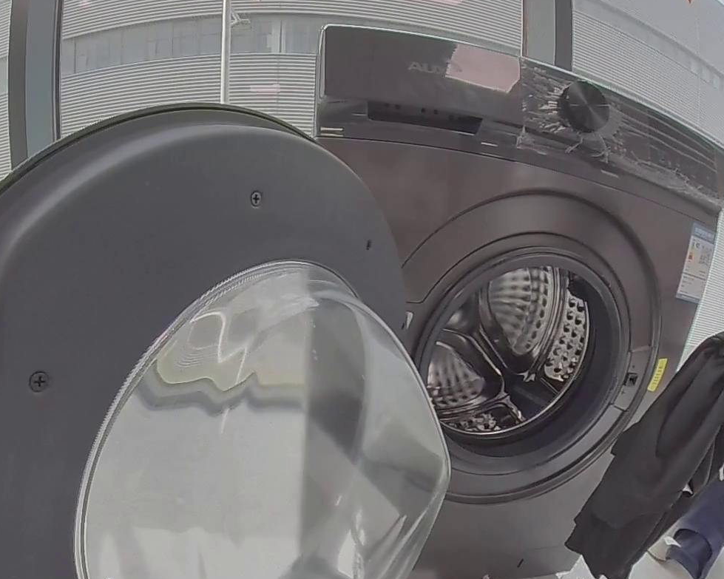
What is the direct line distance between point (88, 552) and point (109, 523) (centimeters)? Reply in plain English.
A straight line from point (88, 552) to point (109, 523) would be 1.7 centimeters long.
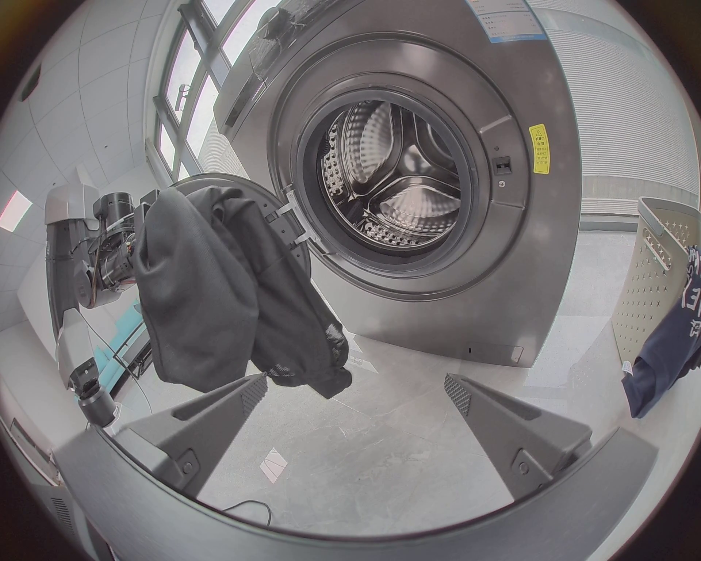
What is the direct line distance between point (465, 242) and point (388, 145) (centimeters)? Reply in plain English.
A straight line from point (465, 242) to point (388, 145) would be 38.5 centimeters long.
